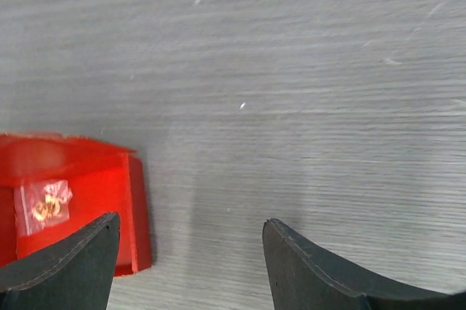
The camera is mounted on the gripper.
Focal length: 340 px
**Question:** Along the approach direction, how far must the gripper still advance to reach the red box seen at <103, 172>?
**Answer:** 9.2 cm forward.

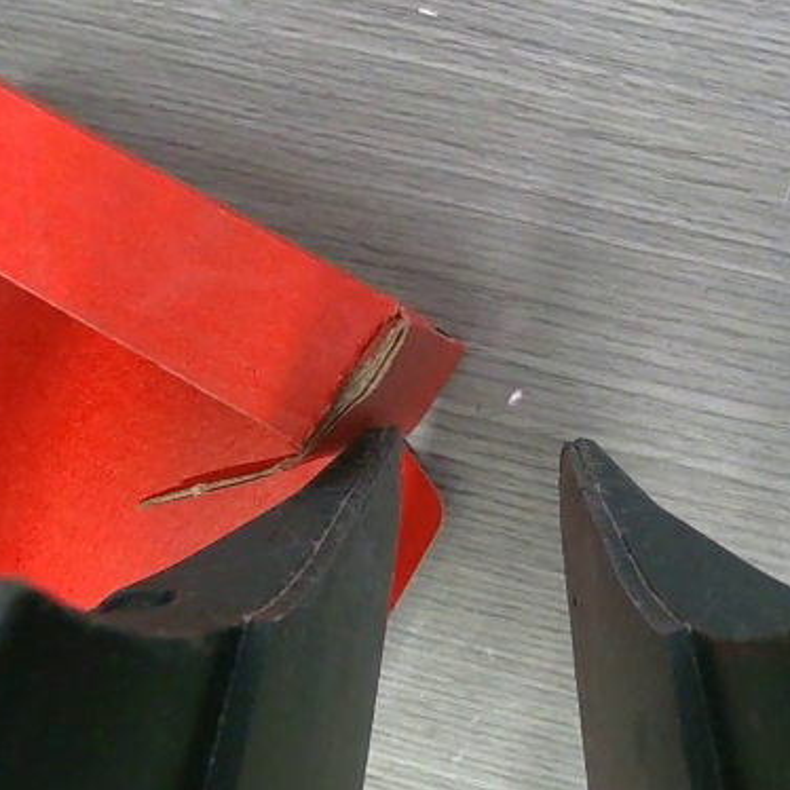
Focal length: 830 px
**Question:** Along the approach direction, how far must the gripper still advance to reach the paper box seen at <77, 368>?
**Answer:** 3.2 cm forward.

